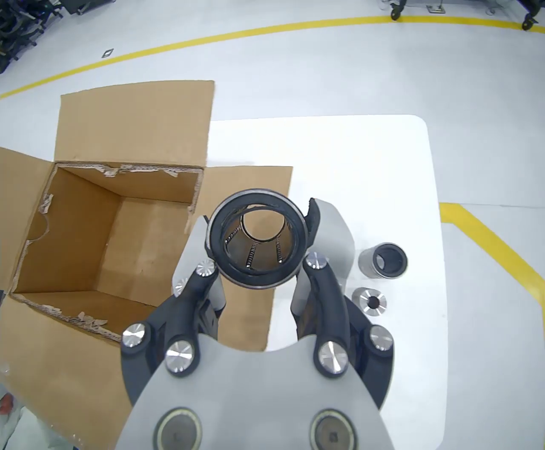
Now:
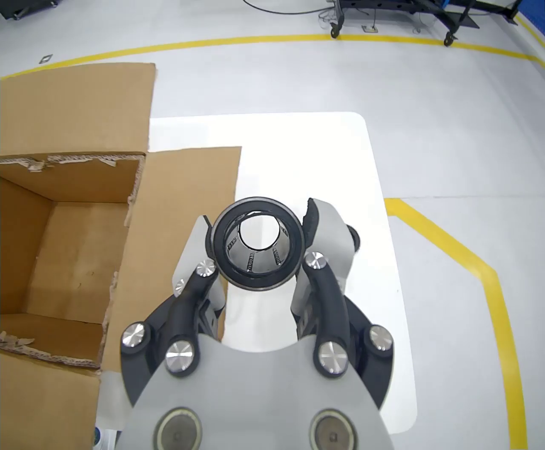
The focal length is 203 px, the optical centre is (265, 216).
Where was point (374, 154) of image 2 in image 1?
[433, 152]
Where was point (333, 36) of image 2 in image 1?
[393, 18]
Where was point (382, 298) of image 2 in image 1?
[424, 323]
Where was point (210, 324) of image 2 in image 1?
on the gripper
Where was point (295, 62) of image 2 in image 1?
[348, 49]
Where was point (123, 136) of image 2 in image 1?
[185, 150]
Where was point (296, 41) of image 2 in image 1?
[351, 25]
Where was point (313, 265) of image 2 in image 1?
moved
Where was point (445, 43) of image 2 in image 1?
[523, 27]
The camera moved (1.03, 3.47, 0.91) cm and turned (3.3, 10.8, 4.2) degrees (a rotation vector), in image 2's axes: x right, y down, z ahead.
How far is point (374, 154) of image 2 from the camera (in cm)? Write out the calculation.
Same point in image 1: (433, 152)
Lens distortion: too large to triangulate
Estimated depth ≈ 112.6 cm
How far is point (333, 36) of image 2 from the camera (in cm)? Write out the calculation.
Same point in image 1: (393, 18)
Lens distortion: too large to triangulate
Estimated depth ≈ 151.1 cm
